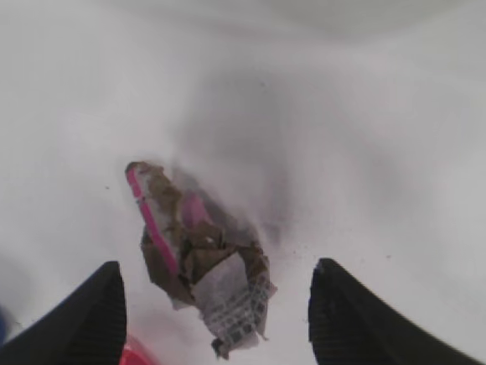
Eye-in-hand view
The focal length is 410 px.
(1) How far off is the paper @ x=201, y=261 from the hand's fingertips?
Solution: approximately 0.6 centimetres
